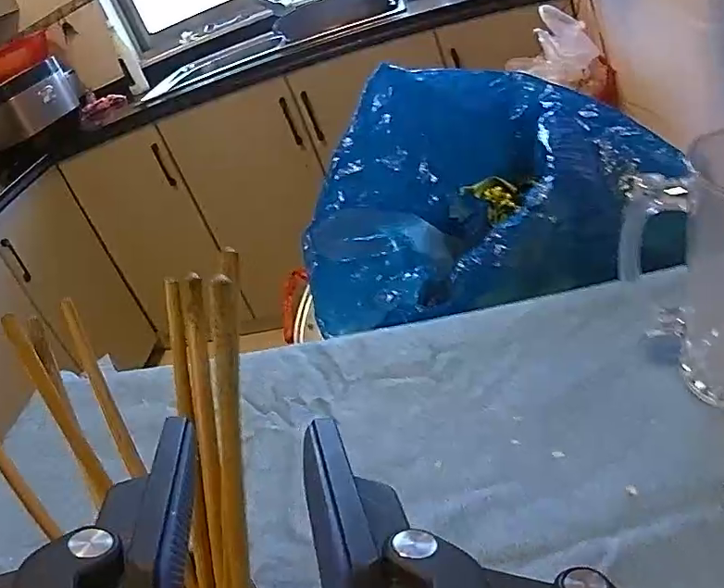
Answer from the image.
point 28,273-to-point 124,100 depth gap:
30 cm
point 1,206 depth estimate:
119 cm
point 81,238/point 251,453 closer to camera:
point 251,453
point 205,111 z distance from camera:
131 cm
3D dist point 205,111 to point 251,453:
112 cm
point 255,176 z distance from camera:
142 cm
